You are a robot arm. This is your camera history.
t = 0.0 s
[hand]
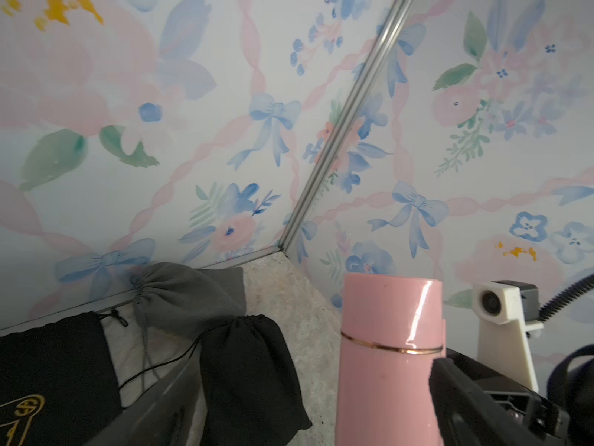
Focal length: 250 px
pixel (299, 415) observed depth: 36 centimeters
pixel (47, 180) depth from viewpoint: 34 centimeters
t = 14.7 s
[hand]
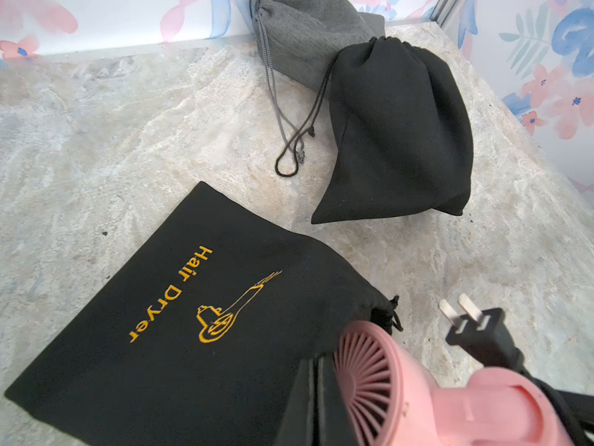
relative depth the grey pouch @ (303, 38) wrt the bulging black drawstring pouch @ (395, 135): 7 centimeters
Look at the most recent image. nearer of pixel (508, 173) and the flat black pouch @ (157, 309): the flat black pouch @ (157, 309)
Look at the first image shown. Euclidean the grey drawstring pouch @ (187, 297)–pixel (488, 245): 63 centimeters
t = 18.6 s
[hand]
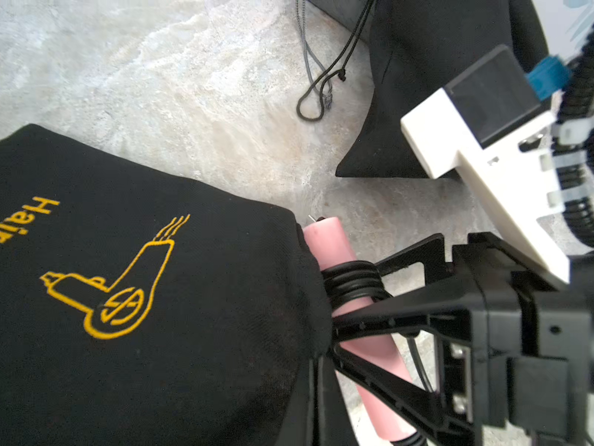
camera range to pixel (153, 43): 26 centimeters
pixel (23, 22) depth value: 24 centimeters
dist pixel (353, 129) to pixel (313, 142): 5 centimeters
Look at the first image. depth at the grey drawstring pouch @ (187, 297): 46 centimeters
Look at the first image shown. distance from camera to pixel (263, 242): 81 centimeters
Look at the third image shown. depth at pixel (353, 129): 28 centimeters
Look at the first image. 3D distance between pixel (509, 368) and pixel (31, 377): 55 centimeters
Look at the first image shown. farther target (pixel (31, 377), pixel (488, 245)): pixel (488, 245)
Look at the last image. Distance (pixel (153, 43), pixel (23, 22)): 10 centimeters
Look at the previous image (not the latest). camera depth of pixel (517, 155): 43 centimeters
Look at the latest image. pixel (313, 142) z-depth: 26 centimeters
